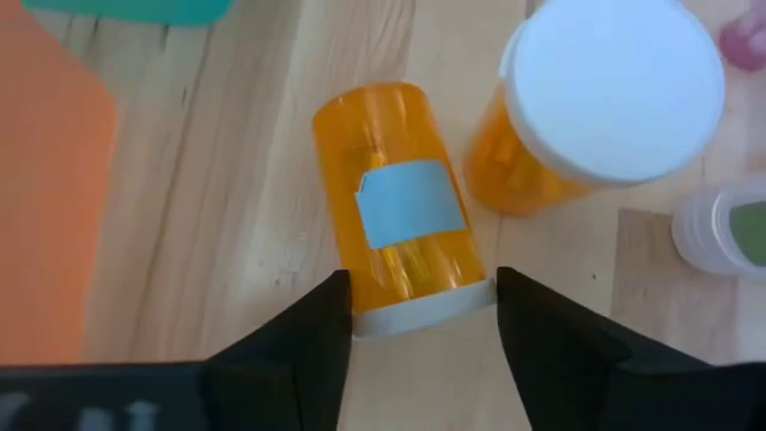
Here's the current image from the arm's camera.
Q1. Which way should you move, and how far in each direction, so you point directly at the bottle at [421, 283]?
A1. Left 0.1 cm, up 0.6 cm.

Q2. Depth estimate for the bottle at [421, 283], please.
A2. Around 9.9 cm.

